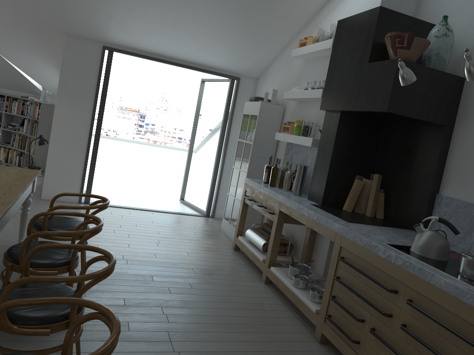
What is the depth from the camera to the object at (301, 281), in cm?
388.2
